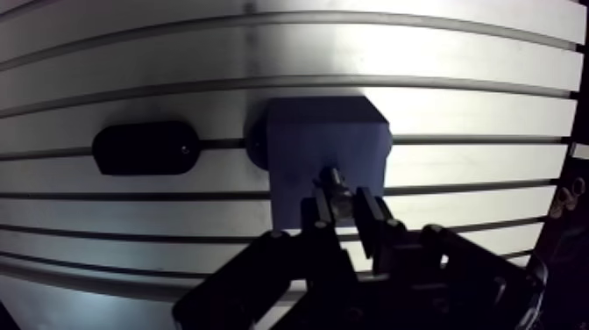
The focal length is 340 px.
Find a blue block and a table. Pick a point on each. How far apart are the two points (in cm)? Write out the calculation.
Blue block: pixel (307, 144), depth ≈ 20.3 cm
Table: pixel (439, 53), depth ≈ 23.8 cm
Difference in the image plane ≈ 13.6 cm
Depth difference = 23.8 - 20.3 = 3.5 cm
Straight-line distance = sqrt(difference in the image plane^2 + depth difference^2) = sqrt(13.6^2 + 3.5^2) = 14.0 cm
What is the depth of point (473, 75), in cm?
24.3
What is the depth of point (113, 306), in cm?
36.0
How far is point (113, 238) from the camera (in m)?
0.330
